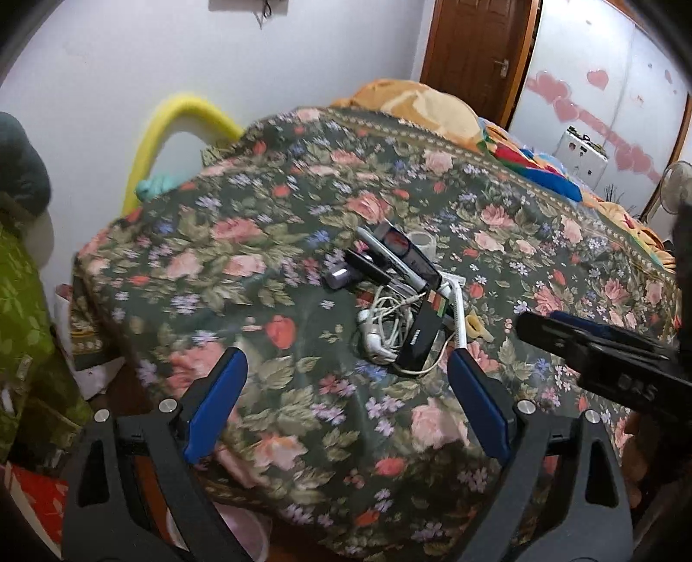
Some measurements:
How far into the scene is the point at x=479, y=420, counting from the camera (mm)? 77 mm
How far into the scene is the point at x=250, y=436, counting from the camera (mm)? 149 mm
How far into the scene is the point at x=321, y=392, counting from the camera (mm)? 184 mm
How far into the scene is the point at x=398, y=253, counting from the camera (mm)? 255 mm
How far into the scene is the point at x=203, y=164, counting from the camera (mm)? 893 mm
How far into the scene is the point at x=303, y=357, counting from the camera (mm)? 198 mm
